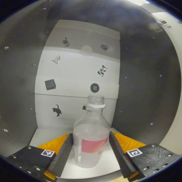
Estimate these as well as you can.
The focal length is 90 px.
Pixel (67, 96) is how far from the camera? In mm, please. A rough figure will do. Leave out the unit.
310
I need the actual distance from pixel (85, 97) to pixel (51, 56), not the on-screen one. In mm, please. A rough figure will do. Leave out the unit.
231
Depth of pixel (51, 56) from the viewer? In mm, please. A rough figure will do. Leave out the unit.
280
